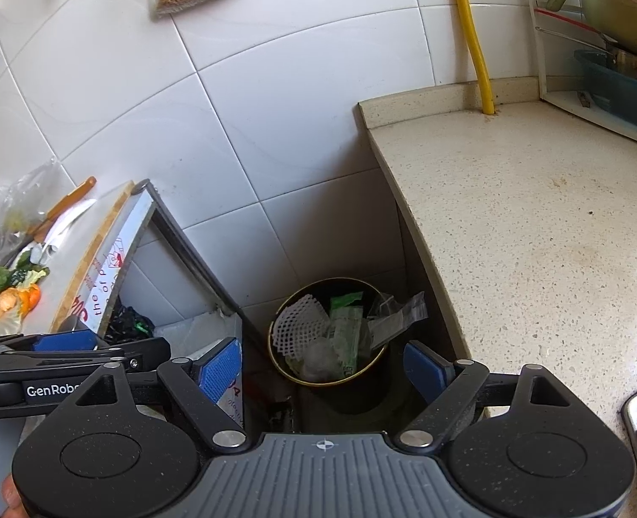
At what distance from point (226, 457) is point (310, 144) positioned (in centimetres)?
48.5

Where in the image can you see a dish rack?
(614, 82)

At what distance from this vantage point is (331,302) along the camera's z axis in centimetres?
63.8

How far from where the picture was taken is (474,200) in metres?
0.274

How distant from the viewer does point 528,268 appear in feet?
0.679

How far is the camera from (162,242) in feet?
1.930

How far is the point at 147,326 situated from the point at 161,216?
342 mm

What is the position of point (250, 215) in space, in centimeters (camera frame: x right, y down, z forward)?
(-12.3, -7.9, 57.4)

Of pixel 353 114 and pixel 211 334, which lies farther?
pixel 211 334

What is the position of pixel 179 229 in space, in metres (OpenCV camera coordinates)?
(-0.254, -0.056, 0.551)

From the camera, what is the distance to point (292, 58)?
390mm

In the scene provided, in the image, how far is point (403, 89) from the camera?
42.1 cm

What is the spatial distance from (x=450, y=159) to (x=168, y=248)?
53.1 cm

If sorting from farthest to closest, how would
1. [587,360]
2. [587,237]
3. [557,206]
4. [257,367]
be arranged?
[257,367], [557,206], [587,237], [587,360]

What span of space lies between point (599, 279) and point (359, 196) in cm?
42.2

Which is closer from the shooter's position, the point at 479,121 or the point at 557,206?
the point at 557,206

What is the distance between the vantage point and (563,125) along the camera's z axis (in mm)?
325

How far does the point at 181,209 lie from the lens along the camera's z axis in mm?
553
